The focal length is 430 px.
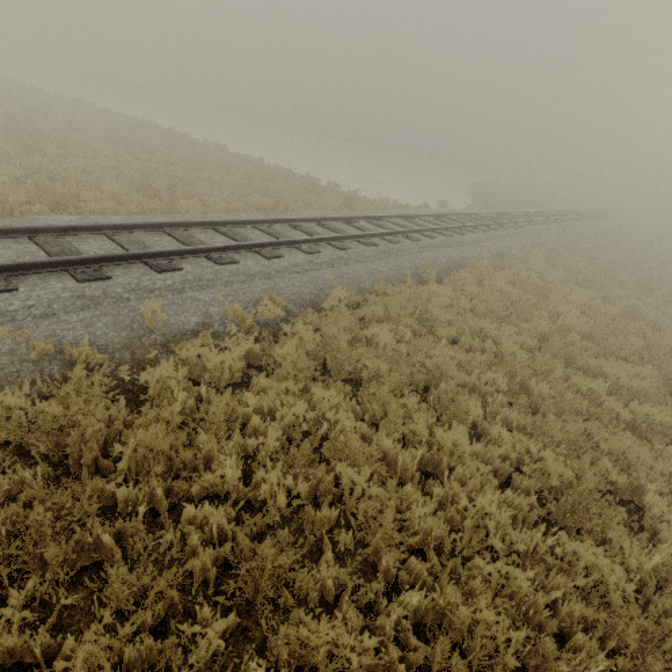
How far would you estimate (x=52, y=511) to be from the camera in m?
3.70

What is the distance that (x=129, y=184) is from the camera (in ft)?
42.5

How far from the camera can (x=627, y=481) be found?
19.1 feet

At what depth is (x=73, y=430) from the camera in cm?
467

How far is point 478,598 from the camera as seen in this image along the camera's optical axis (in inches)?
154

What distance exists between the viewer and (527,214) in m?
27.0

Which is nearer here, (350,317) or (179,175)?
(350,317)

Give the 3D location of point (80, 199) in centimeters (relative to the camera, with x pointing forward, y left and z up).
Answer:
(1139, 661, 358)

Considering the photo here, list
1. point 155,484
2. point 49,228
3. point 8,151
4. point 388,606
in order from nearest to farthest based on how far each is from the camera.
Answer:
point 388,606
point 155,484
point 49,228
point 8,151

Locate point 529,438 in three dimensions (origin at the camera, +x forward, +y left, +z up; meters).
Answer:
(6.25, -2.81, -1.46)

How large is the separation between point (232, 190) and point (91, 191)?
6.41 metres

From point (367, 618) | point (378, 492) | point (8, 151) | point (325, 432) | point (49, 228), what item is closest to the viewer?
point (367, 618)

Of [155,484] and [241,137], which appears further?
[241,137]

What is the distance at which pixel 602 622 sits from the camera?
3.88 meters

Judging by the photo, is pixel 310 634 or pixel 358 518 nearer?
pixel 310 634

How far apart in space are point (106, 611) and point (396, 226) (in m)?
13.9

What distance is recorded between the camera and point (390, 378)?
6481 mm

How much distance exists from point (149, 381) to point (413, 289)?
21.3 ft

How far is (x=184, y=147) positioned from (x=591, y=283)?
68.0 ft

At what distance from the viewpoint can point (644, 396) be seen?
7.61 metres

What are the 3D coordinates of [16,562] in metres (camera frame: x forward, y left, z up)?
(3.54, 2.43, -1.72)

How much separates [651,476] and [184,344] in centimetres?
678
